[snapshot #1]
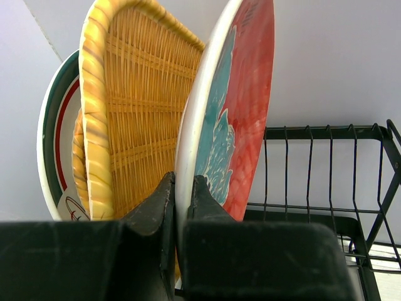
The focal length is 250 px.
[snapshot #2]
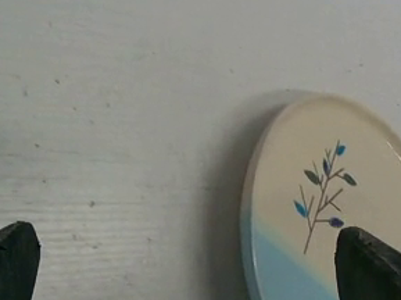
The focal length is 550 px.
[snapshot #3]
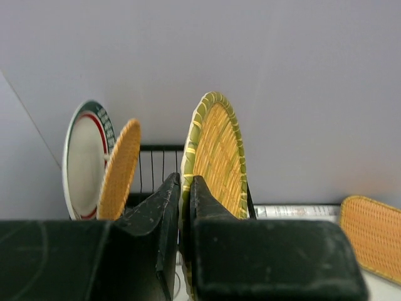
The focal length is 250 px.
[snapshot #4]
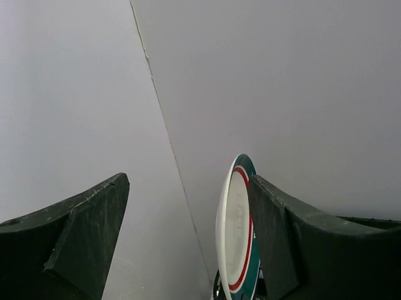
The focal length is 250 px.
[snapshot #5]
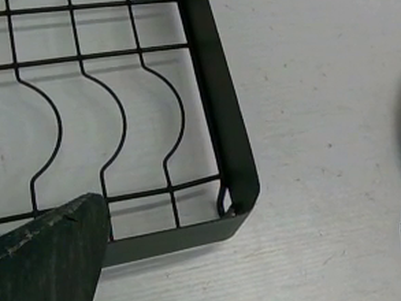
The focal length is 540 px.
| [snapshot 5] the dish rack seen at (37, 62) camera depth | 33.1 cm. |
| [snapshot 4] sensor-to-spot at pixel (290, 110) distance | 34.0 cm. |
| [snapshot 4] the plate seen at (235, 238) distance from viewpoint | 35.3 cm. |
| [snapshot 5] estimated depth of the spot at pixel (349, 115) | 36.6 cm. |
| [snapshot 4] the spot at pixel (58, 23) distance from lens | 24.3 cm. |
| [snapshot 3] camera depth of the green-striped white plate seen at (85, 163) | 35.3 cm. |
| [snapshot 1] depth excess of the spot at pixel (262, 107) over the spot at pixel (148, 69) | 6.8 cm. |
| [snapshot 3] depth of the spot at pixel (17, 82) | 35.9 cm. |
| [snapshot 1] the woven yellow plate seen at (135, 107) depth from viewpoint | 15.4 cm. |
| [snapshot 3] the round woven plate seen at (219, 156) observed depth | 21.2 cm. |
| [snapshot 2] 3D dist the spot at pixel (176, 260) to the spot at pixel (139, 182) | 4.6 cm. |
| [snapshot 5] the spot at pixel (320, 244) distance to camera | 33.0 cm. |
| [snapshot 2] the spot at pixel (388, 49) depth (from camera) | 44.0 cm. |
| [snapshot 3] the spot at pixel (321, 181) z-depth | 60.0 cm. |
